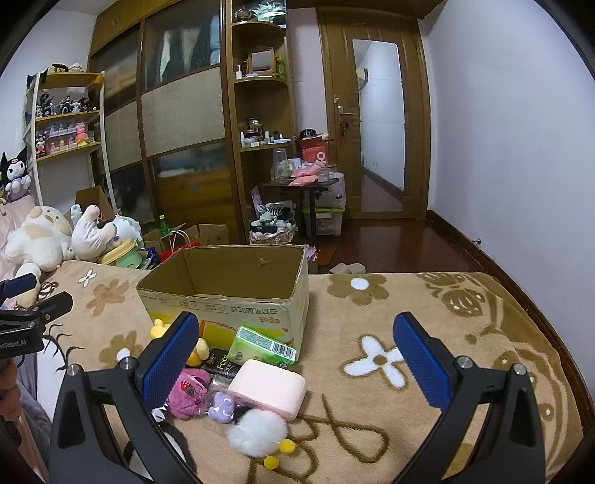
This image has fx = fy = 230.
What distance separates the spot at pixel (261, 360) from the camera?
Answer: Approx. 9.7 inches
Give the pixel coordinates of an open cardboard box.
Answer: (227, 283)
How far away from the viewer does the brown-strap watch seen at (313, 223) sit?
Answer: No brown-strap watch in this image
